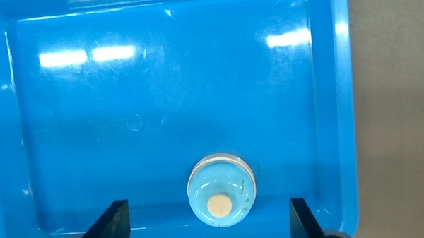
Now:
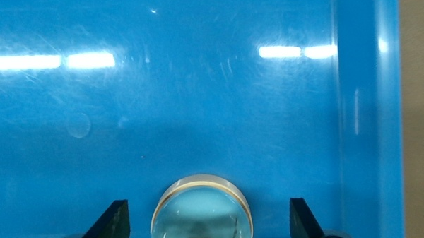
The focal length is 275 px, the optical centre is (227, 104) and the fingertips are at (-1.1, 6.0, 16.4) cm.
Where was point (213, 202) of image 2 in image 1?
[227, 170]
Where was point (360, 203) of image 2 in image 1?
[328, 169]
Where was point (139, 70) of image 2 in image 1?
[173, 83]
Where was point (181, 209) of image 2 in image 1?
[207, 176]
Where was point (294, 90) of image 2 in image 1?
[282, 92]
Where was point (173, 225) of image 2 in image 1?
[202, 186]
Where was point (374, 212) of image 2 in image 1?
[336, 175]
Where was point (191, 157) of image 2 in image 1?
[212, 141]
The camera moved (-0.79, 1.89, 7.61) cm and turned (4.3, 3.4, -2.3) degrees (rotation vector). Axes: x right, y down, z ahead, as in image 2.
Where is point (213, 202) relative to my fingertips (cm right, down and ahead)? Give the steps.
Same point in image 1: (227, 170)
Lens distortion: small
Without the rotation = (227, 170) rotated by (-4.3, -3.4, 2.3) degrees = (207, 192)
Shift in y = 192 − 202 = -10 px
Pixels from centre = 192 − 104 = 88 px
Depth = (focal length × move down − pixels from centre × move ahead) ÷ shift = (275 × 1.89 − 88 × 7.61) ÷ (-10) = (519.75 − 669.68) ÷ (-10) = -149.93 ÷ (-10) = 15.0 cm
Right of the camera = (x − centre x) × depth ÷ focal length = (213 − 227) × 15.0 ÷ 275 = -0.8 cm
Down from the camera = (y − centre y) × depth ÷ focal length = (202 − 104) × 15.0 ÷ 275 = 5.3 cm
Offset = (right, down, depth) − fingertips = (-0.8, 5.3, 15.0) − (-1.1, 6.0, 16.4) = (0.3, -0.7, -1.4) cm
Is that point where the fingertips would close? yes
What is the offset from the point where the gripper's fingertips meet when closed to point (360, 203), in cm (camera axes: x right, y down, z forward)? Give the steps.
Same point in image 1: (328, 169)
Lens distortion: small
Without the rotation = (328, 169) rotated by (-4.3, -3.4, 2.3) degrees = (309, 193)
Shift in x = 309 − 360 = -51 px
Pixels from centre = 309 − 227 = 82 px
Depth = (focal length × move right − pixels from centre × move ahead) ÷ shift = (275 × (-0.79) − 82 × 7.61) ÷ (-51) = (-217.25 − 624.02) ÷ (-51) = -841.27 ÷ (-51) = 16.5 cm
Right of the camera = (x − centre x) × depth ÷ focal length = (360 − 227) × 16.5 ÷ 275 = 8.0 cm
Down from the camera = (y − centre y) × depth ÷ focal length = (203 − 104) × 16.5 ÷ 275 = 5.9 cm
Offset = (right, down, depth) − fingertips = (8.0, 5.9, 16.5) − (-1.1, 6.0, 16.4) = (9.1, -0.1, 0.1) cm
Is that point where the fingertips would close? no
